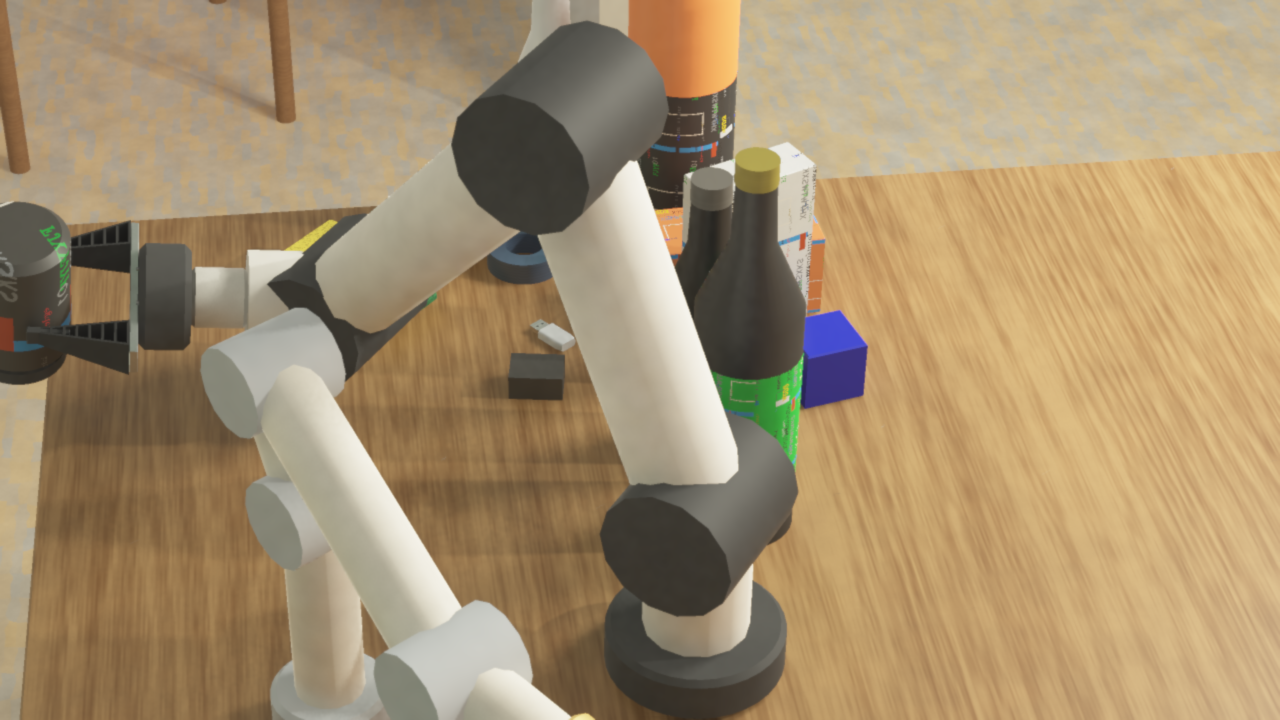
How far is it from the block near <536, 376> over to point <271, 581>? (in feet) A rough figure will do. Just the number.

1

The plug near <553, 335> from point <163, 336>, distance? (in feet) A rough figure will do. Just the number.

1

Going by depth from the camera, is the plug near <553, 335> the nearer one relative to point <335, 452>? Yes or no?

No.

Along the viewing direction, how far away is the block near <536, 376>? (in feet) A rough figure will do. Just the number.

6

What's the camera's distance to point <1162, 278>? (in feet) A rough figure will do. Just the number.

7

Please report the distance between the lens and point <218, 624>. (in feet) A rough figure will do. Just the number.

6

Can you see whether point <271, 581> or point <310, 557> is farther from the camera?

point <271, 581>

